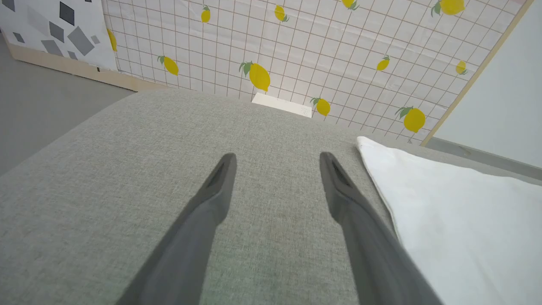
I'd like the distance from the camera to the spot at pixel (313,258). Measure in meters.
about 0.142 m
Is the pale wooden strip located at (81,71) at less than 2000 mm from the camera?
yep
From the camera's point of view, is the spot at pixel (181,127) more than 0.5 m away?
nope
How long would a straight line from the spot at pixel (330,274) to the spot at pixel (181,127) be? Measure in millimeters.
about 198 mm
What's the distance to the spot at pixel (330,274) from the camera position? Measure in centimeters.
about 13.6 cm
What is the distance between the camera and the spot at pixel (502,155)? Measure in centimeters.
about 100.0 cm
